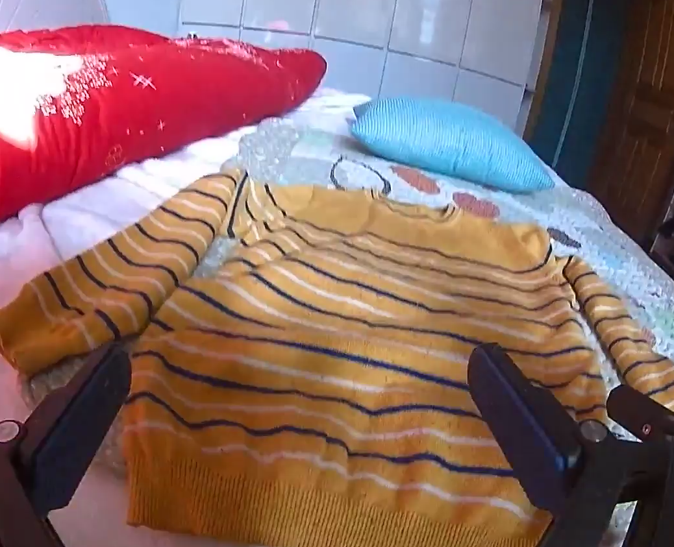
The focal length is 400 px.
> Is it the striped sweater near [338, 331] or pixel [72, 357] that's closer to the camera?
Pixel [72, 357] is the nearer one.
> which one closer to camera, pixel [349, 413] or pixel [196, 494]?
It's pixel [196, 494].
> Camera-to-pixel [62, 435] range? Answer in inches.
Somewhere near 2.6 in.
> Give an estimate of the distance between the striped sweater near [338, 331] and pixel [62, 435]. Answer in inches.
Close to 10.6 in.
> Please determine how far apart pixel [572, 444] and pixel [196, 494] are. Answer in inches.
I get 7.2 in.
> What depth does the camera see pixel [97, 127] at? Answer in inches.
17.0 in or so.
